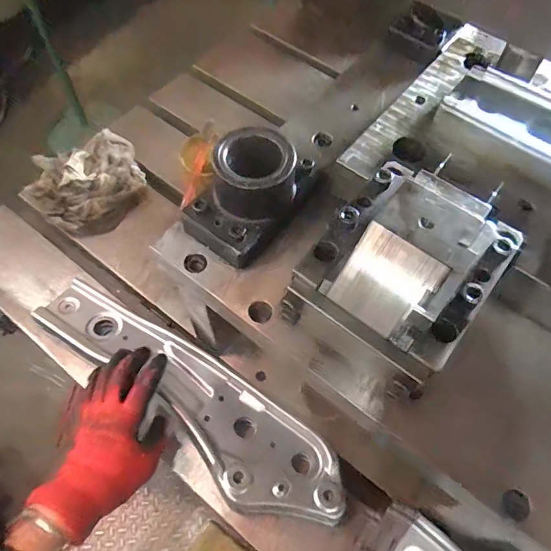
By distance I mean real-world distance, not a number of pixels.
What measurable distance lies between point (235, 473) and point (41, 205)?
1.628ft

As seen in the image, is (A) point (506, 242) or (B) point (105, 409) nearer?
(A) point (506, 242)

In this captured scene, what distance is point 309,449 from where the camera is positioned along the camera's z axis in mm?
524

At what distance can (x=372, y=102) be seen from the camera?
521 millimetres

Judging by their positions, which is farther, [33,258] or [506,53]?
[33,258]

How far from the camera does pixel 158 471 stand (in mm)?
734

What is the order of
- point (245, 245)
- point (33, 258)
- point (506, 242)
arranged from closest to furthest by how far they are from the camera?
point (506, 242), point (245, 245), point (33, 258)

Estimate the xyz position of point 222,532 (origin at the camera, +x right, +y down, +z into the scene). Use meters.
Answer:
(-0.062, 0.297, 0.524)

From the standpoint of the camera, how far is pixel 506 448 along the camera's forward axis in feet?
1.19

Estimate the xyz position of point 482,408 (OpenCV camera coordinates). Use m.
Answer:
(0.172, 0.111, 0.379)

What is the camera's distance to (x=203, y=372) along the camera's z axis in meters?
0.57

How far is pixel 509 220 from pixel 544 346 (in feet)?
0.37

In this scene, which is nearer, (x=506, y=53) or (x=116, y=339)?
(x=506, y=53)

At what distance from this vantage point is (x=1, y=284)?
0.65 metres

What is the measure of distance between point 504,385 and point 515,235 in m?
0.13

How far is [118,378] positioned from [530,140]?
46.4 cm

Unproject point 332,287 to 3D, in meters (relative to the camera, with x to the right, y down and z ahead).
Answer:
(0.043, 0.009, 0.344)

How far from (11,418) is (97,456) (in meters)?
1.40

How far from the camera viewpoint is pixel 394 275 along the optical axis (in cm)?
32.4

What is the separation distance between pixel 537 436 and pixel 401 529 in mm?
178

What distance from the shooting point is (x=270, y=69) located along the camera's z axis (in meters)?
0.92

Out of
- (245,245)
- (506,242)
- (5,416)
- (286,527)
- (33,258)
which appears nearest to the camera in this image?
(506,242)

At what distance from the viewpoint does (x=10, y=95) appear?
2.33m
